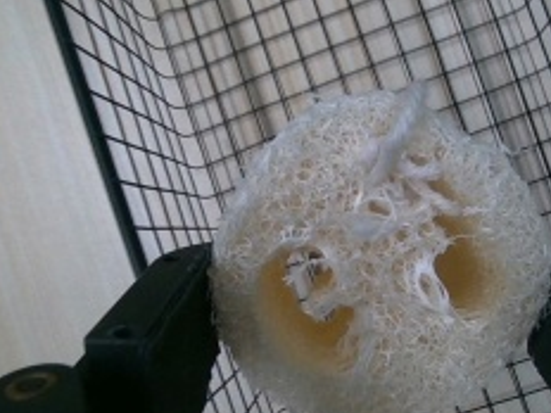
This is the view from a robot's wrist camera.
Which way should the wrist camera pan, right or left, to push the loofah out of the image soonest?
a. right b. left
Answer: b
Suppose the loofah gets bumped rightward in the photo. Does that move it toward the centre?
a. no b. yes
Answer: a
